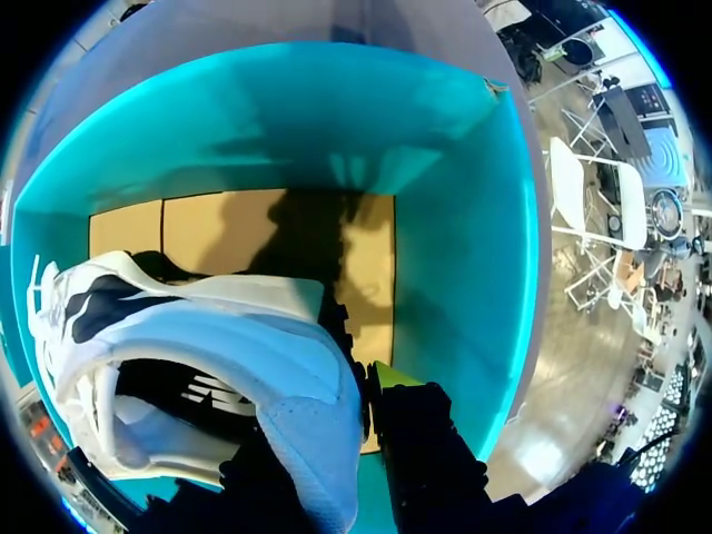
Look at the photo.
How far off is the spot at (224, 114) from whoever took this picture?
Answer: 6.9 cm
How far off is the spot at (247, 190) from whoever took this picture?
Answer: 17.1 cm
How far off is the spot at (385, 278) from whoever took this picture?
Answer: 19.6 cm
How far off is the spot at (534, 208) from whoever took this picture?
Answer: 6.0 cm
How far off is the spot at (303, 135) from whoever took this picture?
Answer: 9.6 cm
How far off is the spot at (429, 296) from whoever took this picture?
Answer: 13.5 cm
